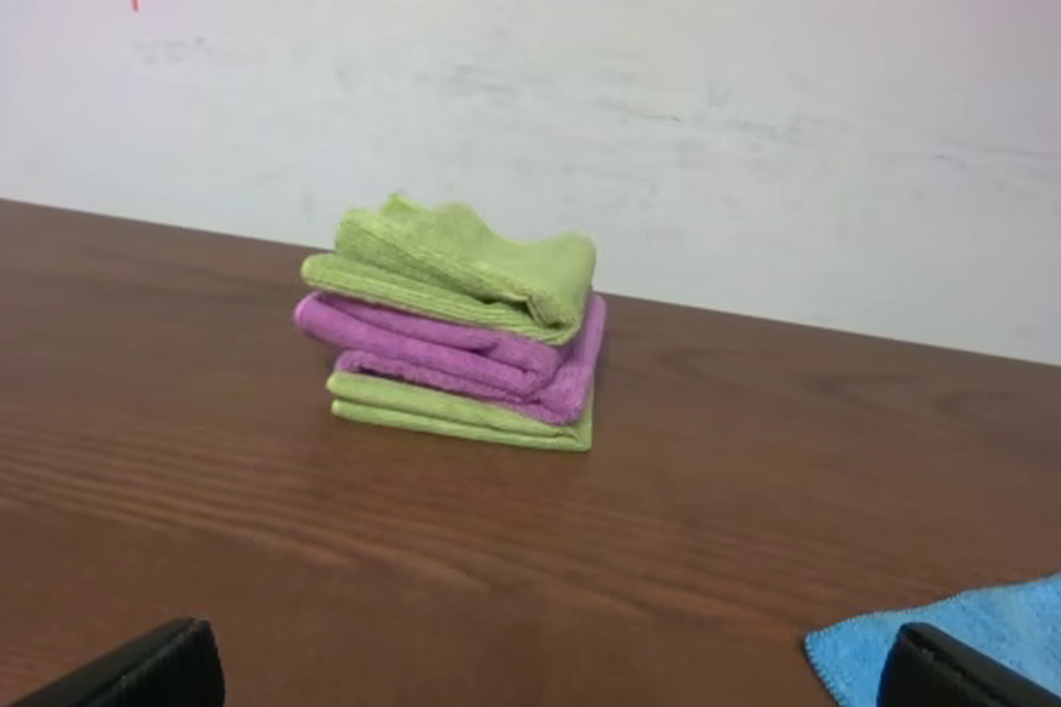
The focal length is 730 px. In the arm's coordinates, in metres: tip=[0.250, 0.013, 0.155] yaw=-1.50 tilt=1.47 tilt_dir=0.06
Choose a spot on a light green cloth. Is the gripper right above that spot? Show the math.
Light green cloth: at (421, 263)
Where the gripper would land: below the image
Gap right in the image ≈ -0.058 m
Gap up in the image ≈ 0.307 m
Image right, in the arm's axes = (cos(yaw), sin(yaw)) = (cos(-1.50), sin(-1.50)) = (0.071, -0.997)
Image up, in the arm's axes = (-sin(yaw), cos(yaw)) = (0.997, 0.071)
Move = gap right * image right + gap up * image up = -0.058 * (0.071, -0.997) + 0.307 * (0.997, 0.071) = (0.302, 0.080) m
Goal = tip + move = (0.250, 0.013) + (0.302, 0.080) = (0.552, 0.093) m
Distance to move = sqrt(0.302^2 + 0.080^2) = 0.312 m
Lined up (within 0.02 m)? 0.312 >= 0.02, so no
